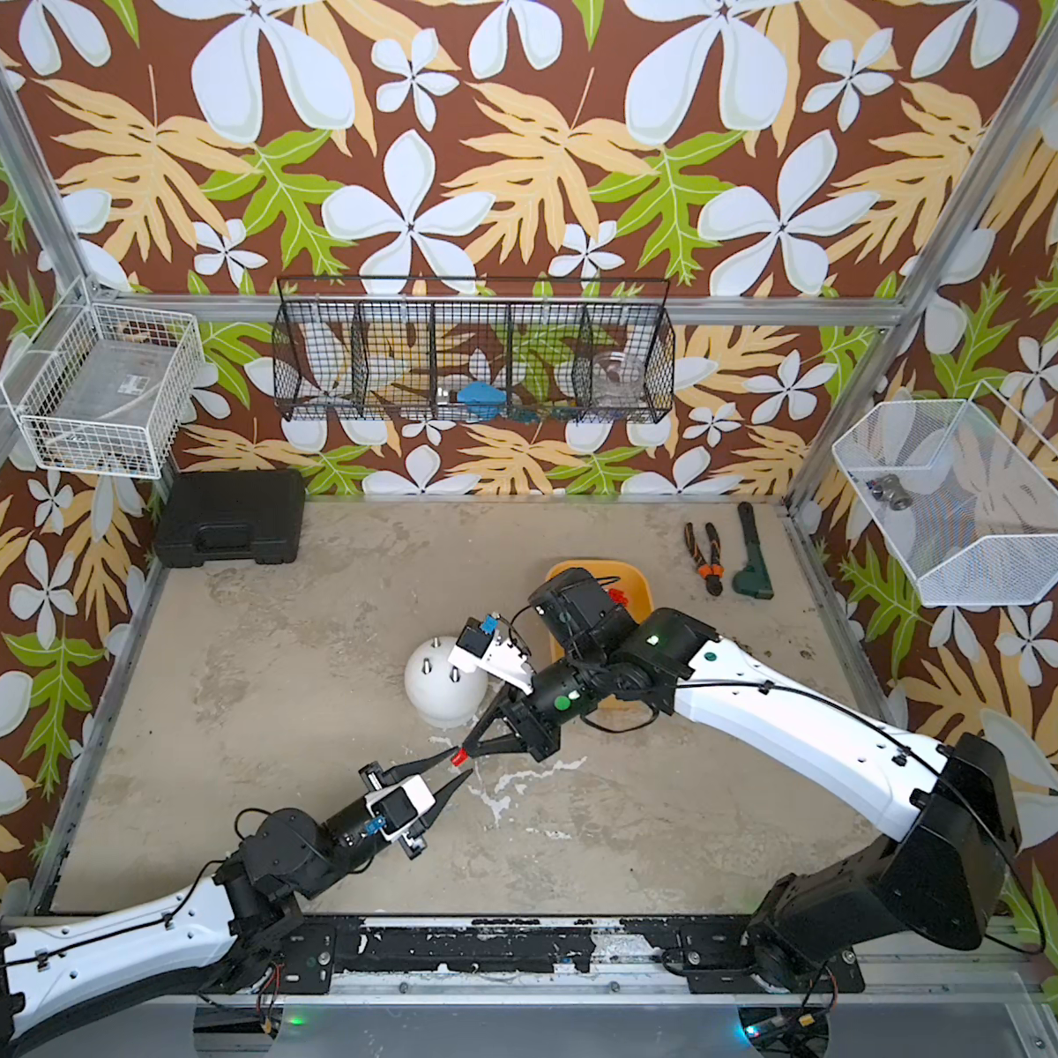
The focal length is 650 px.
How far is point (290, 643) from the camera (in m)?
1.033
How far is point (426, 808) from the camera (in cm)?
59.0
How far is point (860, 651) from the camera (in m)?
1.082
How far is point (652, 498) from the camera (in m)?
1.272
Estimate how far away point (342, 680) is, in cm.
99.2
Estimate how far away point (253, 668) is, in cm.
100.7
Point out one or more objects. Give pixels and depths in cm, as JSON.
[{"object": "black plastic tool case", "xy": [238, 516], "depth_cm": 120.6}, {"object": "white mesh basket", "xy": [921, 467], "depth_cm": 91.6}, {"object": "orange handled pliers", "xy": [712, 572], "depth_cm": 110.7}, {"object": "green pipe wrench", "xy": [754, 579], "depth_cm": 110.2}, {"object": "black base rail", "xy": [707, 955], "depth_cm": 75.6}]
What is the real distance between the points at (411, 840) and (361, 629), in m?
0.454
